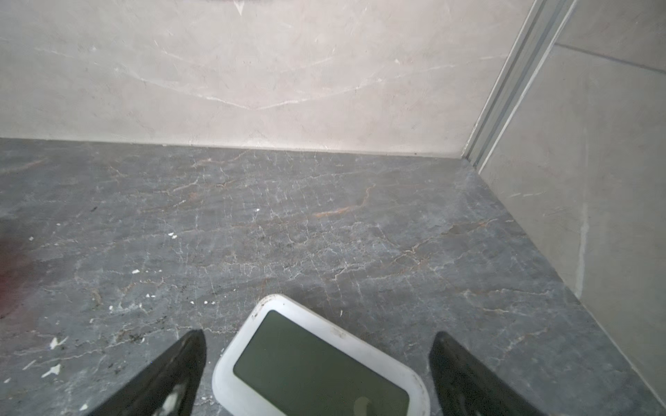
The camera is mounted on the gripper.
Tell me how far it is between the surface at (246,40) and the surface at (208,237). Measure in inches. Somewhere around 11.8in.
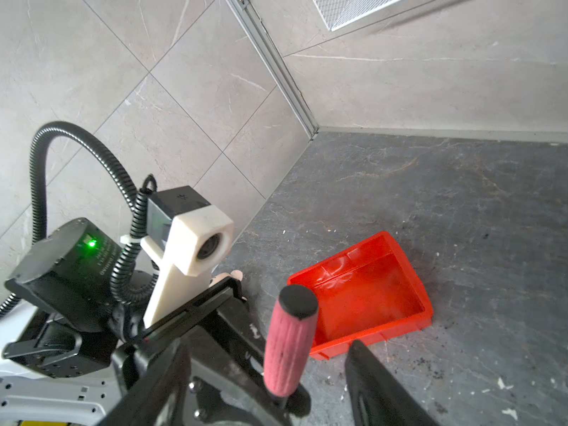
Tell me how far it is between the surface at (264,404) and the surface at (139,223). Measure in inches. Somewhere around 4.6in.
